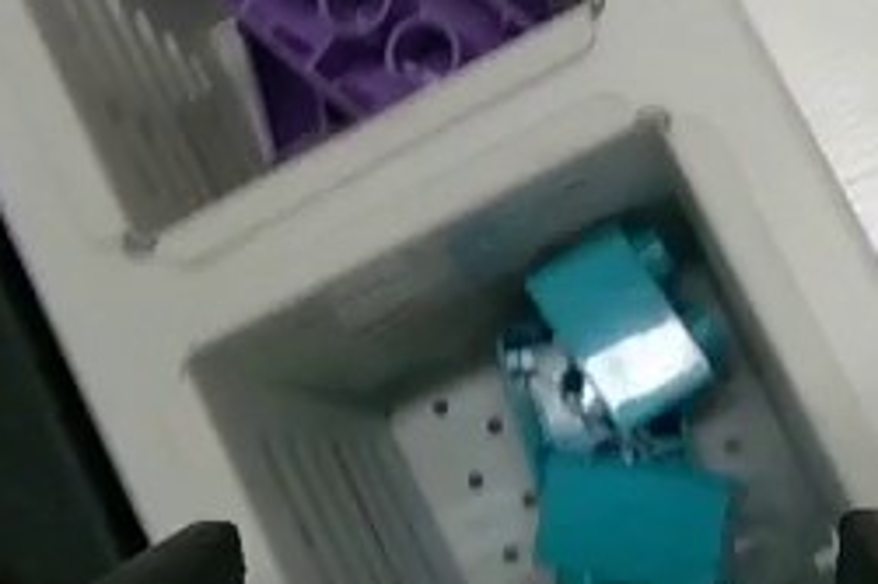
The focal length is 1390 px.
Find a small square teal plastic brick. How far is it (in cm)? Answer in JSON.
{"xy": [599, 295], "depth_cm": 23.6}
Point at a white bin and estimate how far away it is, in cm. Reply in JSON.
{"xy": [274, 330], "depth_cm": 20.1}
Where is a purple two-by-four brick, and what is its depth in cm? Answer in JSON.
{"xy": [358, 5], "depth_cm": 24.4}
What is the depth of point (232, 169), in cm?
26.2
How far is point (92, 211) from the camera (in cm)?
19.5
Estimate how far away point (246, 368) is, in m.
0.209
